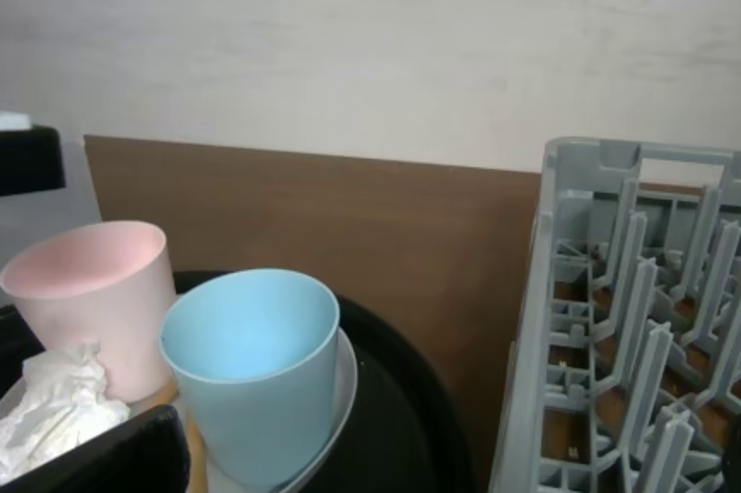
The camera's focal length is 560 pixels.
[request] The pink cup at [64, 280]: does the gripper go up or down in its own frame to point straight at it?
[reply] Down
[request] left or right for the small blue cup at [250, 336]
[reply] Left
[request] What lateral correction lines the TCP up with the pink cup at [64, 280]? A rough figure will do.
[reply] Left 0.21 m
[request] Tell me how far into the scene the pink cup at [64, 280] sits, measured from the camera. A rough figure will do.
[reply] 0.30 m
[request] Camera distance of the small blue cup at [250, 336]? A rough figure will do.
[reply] 0.28 m
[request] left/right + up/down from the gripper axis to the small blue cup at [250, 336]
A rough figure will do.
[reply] Left 0.10 m and down 0.09 m
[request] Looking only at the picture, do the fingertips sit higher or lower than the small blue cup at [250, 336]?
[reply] Lower
